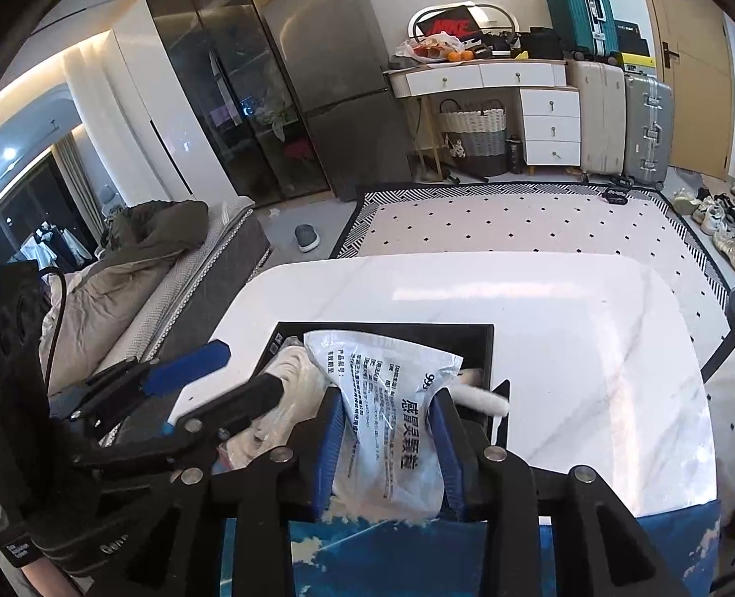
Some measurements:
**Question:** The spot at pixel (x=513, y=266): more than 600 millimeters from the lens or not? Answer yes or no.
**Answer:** no

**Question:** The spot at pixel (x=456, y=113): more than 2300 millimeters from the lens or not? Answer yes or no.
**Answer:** no

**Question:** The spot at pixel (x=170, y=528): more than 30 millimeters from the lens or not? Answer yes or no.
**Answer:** yes

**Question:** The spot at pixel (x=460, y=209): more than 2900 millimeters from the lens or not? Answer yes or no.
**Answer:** no

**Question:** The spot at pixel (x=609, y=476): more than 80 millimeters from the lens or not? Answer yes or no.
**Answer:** yes

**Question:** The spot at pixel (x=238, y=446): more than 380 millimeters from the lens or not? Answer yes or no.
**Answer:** no

